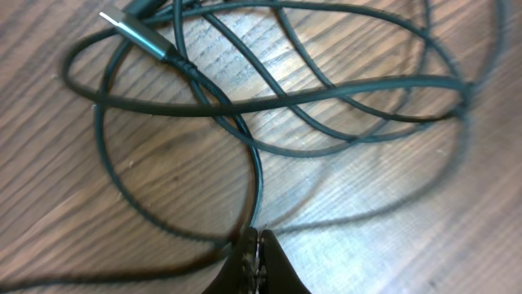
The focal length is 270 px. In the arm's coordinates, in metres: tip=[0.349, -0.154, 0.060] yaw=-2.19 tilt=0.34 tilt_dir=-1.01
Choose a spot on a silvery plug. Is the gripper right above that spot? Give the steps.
Silvery plug: at (134, 25)
Going straight down, the gripper lands at: (245, 186)
Error right in the image ~ -0.055 m
Error up in the image ~ 0.087 m
Image right, in the arm's axes = (cos(yaw), sin(yaw)) = (cos(-2.19), sin(-2.19)) = (-0.580, -0.814)
Image up, in the arm's axes = (-sin(yaw), cos(yaw)) = (0.814, -0.580)
Move = error right * image right + error up * image up = -0.055 * (-0.580, -0.814) + 0.087 * (0.814, -0.580) = (0.103, -0.006) m
New position = tip + move = (0.349, -0.154) + (0.103, -0.006) = (0.452, -0.160) m
Distance to move = sqrt(0.103**2 + (-0.006)**2) = 0.103 m
Lined up (within 0.02 m)? 0.103 >= 0.02, so no
